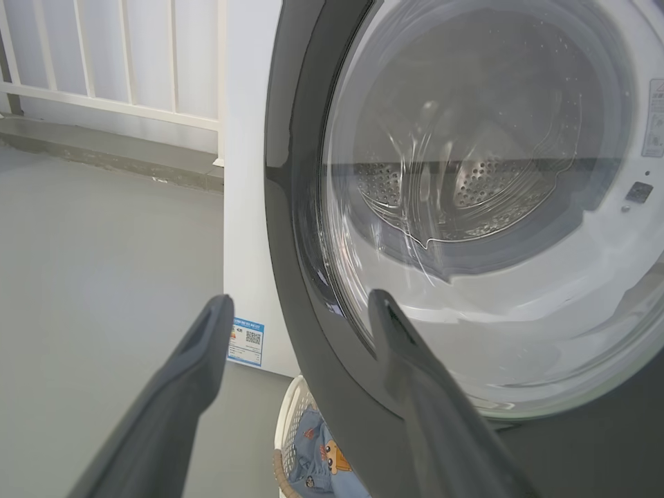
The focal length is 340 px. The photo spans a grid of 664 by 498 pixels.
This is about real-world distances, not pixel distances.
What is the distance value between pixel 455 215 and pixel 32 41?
147.9 centimetres

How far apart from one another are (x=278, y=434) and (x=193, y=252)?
58.3 cm

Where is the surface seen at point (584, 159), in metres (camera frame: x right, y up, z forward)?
(0.277, 0.098, 0.384)

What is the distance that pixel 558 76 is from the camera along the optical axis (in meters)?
0.35

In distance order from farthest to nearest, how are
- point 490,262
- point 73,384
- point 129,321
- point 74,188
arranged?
point 74,188
point 129,321
point 73,384
point 490,262

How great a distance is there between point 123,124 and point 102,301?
83.9cm

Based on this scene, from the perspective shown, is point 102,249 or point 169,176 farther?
point 169,176

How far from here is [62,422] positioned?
1.581ft

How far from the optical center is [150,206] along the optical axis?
100.3 centimetres

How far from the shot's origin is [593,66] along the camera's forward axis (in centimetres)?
33.5

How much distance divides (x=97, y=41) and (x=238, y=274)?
1.08 metres

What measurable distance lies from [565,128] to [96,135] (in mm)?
1448

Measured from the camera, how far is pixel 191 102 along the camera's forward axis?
109.7cm

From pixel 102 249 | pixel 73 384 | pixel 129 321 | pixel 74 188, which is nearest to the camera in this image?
pixel 73 384

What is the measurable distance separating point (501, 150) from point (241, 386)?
0.54 m

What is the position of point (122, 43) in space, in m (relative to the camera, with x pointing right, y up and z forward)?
(-0.669, 0.659, 1.017)

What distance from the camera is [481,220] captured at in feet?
1.47

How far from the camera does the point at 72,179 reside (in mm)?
1053

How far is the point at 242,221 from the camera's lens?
458 mm

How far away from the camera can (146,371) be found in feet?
1.90

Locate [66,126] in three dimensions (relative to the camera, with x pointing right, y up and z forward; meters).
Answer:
(-1.038, 0.480, 1.239)

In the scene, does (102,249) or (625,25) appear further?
(102,249)

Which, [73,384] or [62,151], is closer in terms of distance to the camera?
[73,384]
